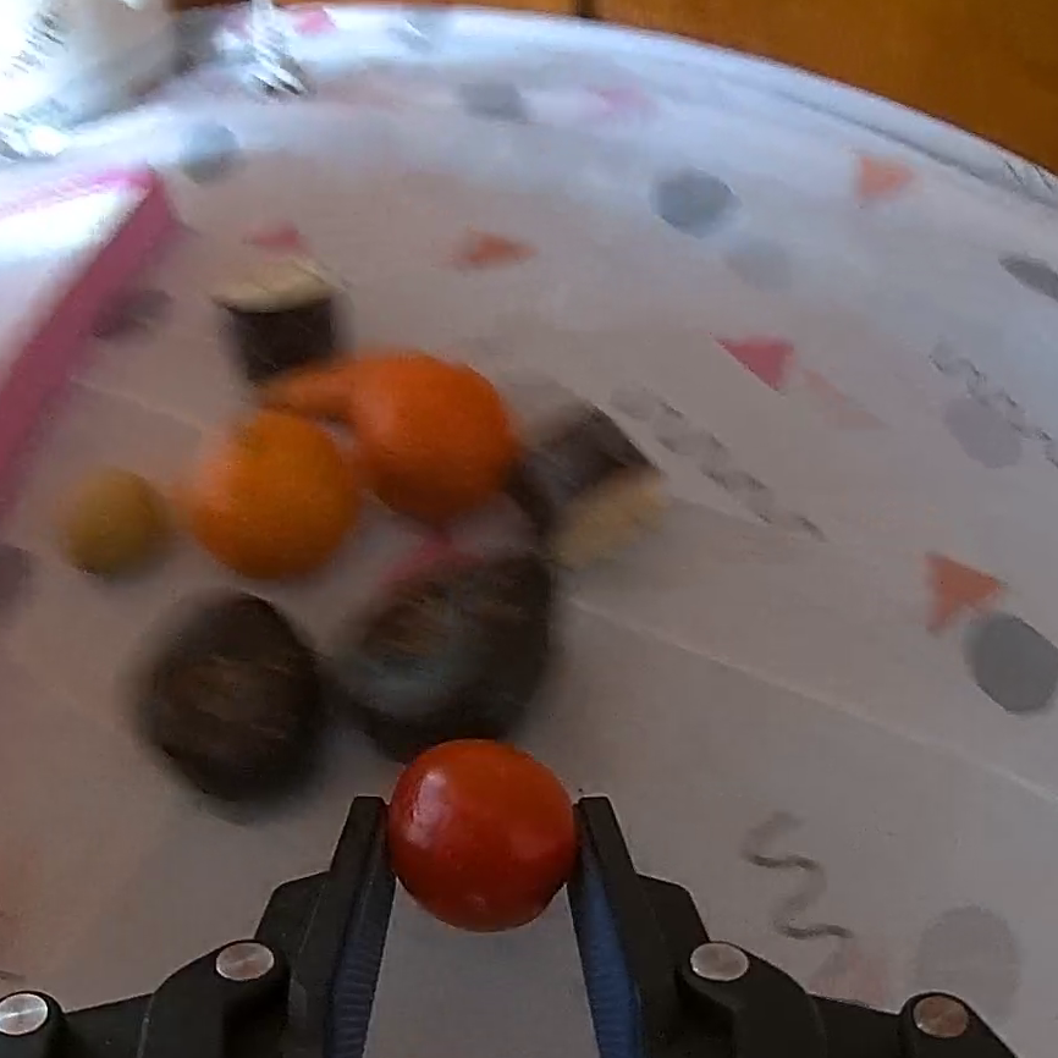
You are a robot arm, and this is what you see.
Input: Compute the norm of the vector from the red tomato @ (478, 821) to the small yellow fruit @ (117, 518). Reply in plain English.
Output: Taking depth into account, the red tomato @ (478, 821) and the small yellow fruit @ (117, 518) are 0.129 meters apart.
Input: Grasp planning: width of the red tomato? Reply in plain English.
Output: The breadth of the red tomato is about 0.028 meters.
Input: Which of the two, the small yellow fruit @ (117, 518) or the red tomato, is further from the camera? Reply in plain English.
Output: Of the small yellow fruit @ (117, 518) and the red tomato, the more distant from the viewpoint is the small yellow fruit.
